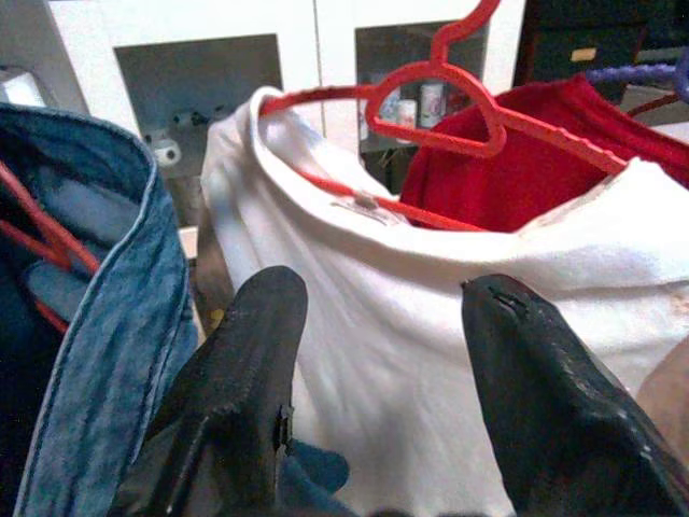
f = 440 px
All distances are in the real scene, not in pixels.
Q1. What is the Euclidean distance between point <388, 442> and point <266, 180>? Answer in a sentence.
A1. The actual distance between point <388, 442> and point <266, 180> is close to 21.4 centimetres.

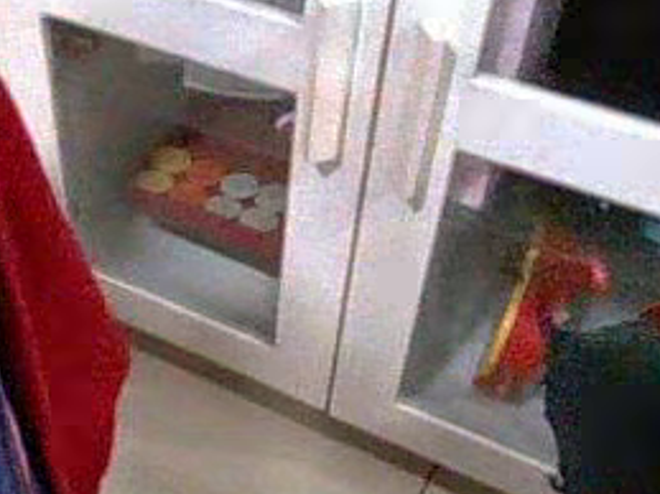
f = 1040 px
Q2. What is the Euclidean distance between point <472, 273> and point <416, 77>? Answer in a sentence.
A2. The actual distance between point <472, 273> and point <416, 77> is close to 27.5 centimetres.

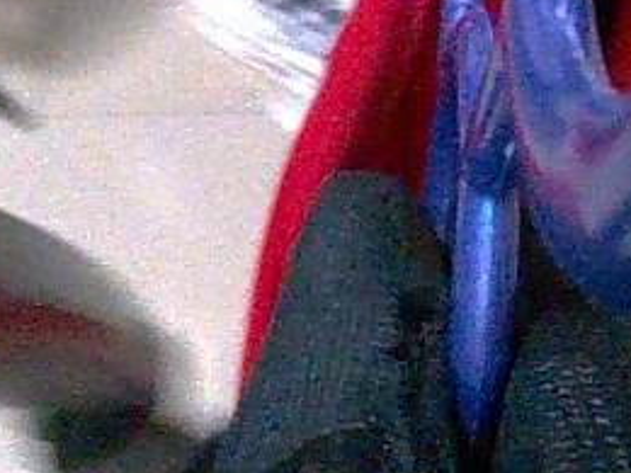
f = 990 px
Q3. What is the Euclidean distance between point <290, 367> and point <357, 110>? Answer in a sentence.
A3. The actual distance between point <290, 367> and point <357, 110> is close to 4.7 centimetres.

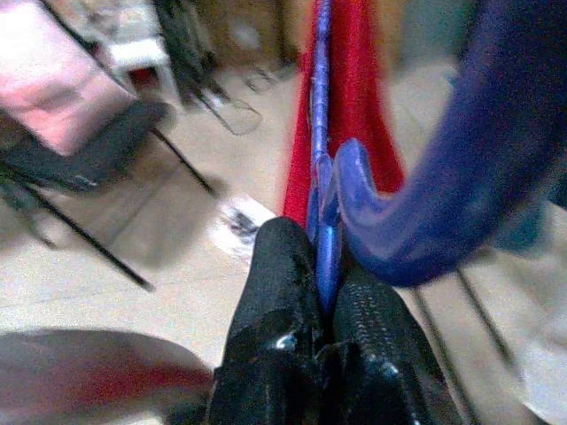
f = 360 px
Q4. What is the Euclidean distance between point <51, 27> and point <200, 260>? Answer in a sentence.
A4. The actual distance between point <51, 27> and point <200, 260> is close to 72.8 centimetres.

